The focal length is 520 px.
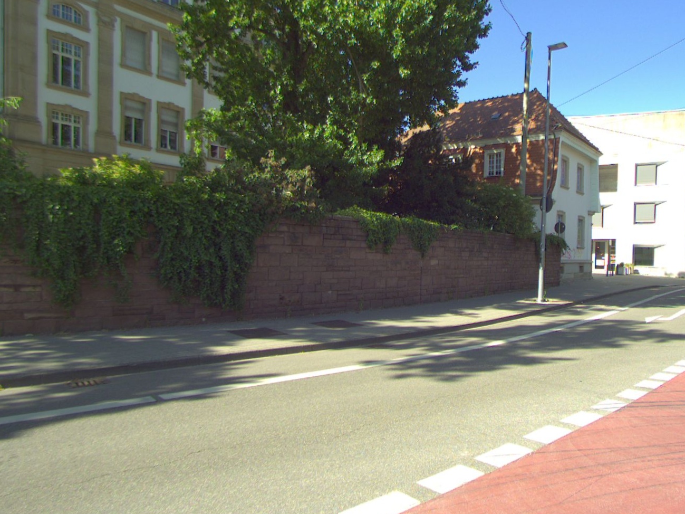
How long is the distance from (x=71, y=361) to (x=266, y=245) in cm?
501

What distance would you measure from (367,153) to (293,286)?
5531 mm

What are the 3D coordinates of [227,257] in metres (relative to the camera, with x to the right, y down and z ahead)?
(-2.31, 0.02, 10.90)

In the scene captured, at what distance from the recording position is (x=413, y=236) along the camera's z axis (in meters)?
15.5

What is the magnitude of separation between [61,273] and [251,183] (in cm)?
421

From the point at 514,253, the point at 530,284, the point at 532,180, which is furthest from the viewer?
the point at 532,180

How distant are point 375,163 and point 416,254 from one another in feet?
10.3

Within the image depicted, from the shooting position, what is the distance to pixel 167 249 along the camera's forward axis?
1032cm

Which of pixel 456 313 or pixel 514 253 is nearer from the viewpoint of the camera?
pixel 456 313

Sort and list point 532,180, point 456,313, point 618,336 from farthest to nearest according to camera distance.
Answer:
1. point 532,180
2. point 456,313
3. point 618,336

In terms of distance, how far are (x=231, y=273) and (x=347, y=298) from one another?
365cm

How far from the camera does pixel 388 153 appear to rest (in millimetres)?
18243

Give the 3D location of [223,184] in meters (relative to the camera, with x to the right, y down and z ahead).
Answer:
(-2.47, -1.47, 11.27)

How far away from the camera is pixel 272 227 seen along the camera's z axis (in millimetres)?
11889

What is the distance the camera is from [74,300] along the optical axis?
957 cm

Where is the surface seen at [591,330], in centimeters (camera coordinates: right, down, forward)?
(565, 159, 1143)

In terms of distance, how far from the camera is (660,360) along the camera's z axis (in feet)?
25.7

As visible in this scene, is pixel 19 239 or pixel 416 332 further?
pixel 416 332

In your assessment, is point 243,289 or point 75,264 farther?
point 243,289

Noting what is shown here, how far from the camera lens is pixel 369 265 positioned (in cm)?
1406

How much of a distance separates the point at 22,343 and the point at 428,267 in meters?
10.8

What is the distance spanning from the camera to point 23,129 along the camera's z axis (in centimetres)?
2758

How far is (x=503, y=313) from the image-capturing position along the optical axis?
13915 mm
